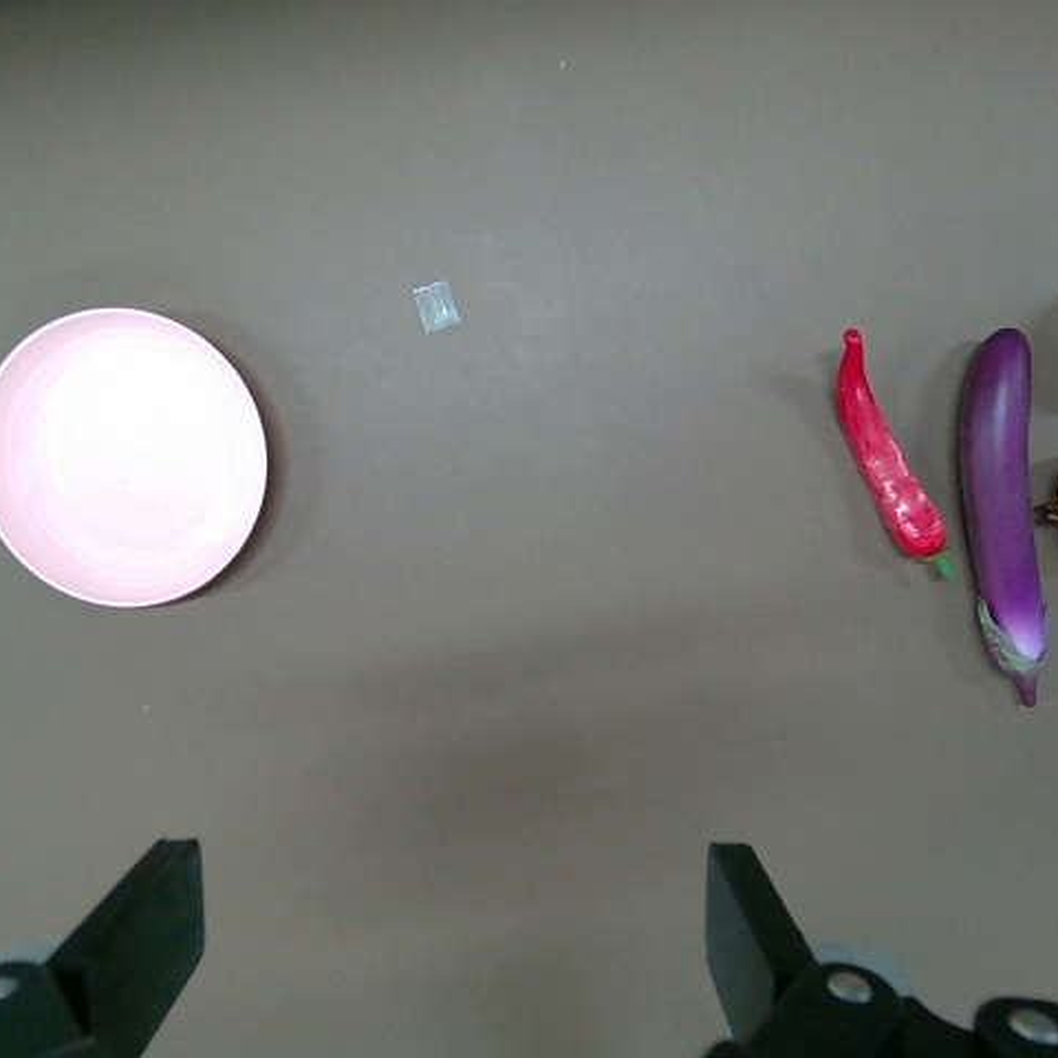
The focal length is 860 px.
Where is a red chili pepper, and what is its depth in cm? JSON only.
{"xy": [909, 512], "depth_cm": 55.4}
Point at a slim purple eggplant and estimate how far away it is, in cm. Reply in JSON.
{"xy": [997, 402], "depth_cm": 53.0}
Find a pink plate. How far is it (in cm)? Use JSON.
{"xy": [120, 435], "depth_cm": 58.1}
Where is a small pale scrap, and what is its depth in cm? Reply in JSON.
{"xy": [433, 298], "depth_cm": 57.0}
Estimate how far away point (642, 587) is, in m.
0.588
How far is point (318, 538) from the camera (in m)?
0.592
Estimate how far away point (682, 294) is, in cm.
56.4
